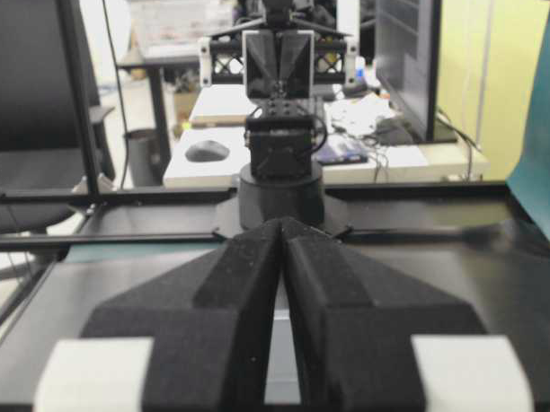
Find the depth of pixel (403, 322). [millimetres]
Approx. 81 mm.
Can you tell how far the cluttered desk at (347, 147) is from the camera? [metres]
Approx. 1.17 m.
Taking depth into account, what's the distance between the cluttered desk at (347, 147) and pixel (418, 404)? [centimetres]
Approx. 111 cm.
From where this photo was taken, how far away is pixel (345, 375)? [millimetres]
Approx. 77 mm.
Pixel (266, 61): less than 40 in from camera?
Yes.
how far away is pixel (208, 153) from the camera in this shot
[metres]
Approx. 1.16 m.
